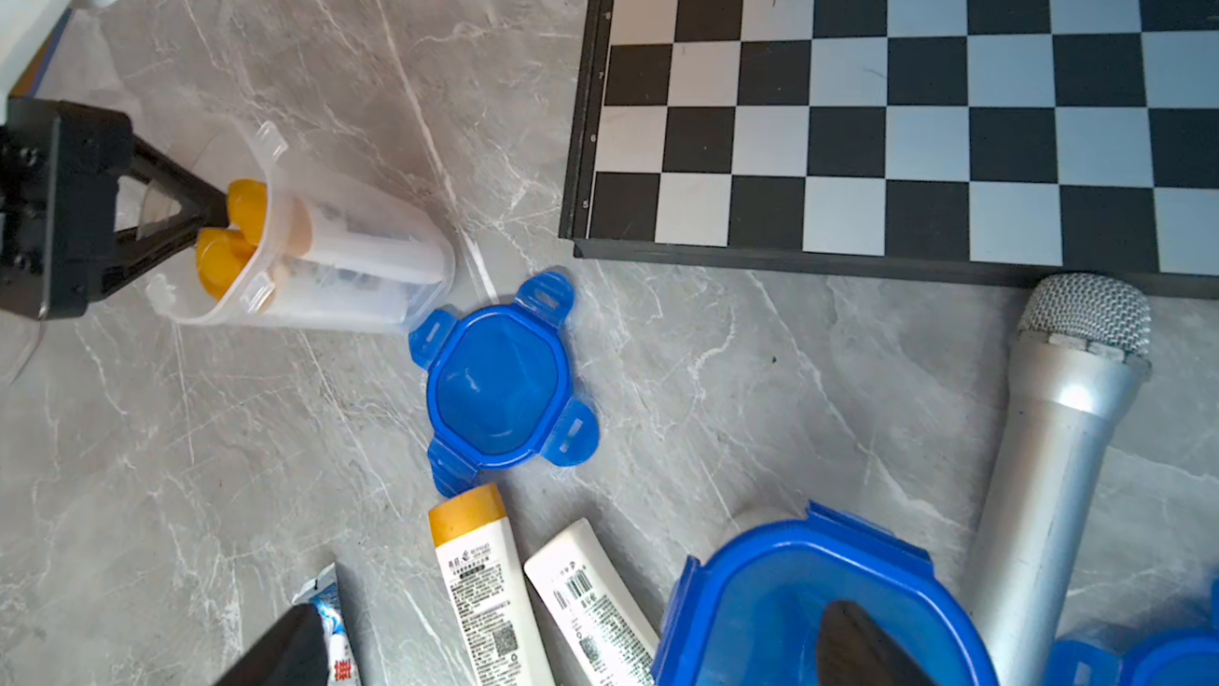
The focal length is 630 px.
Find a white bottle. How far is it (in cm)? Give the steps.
Location: (469, 523)
Opposite edges: (464, 638), (534, 618)
Span in the image = √((534 - 464)² + (638 - 618)²) = 73 px
Real span ≈ 3.5 cm
Distance = focal length × real span / span in the image = 630 × 3.5 / 73 = 30.2 cm
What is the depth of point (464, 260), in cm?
38.4
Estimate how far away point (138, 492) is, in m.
0.40
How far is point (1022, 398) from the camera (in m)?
0.27
